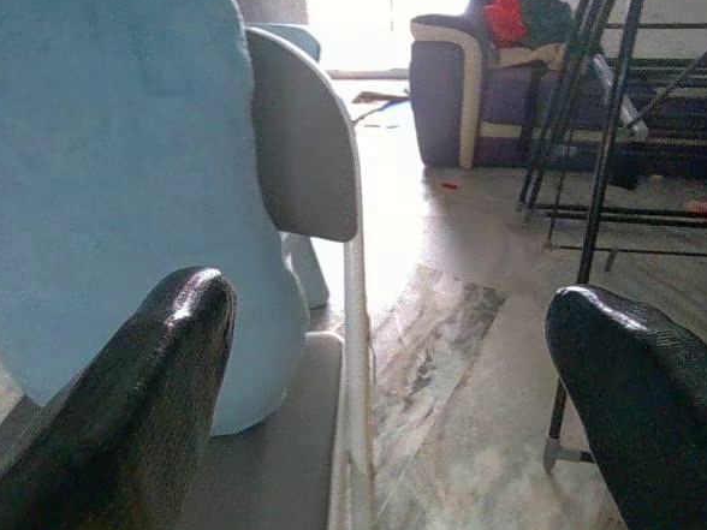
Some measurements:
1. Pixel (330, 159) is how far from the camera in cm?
Roughly 40.6 centimeters
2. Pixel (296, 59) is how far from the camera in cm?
Roughly 39.9 centimeters
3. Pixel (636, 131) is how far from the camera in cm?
Roughly 65.7 centimeters
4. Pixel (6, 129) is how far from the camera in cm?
Roughly 34.2 centimeters
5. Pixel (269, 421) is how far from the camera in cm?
Roughly 46.9 centimeters
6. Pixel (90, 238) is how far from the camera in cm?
Roughly 36.1 centimeters
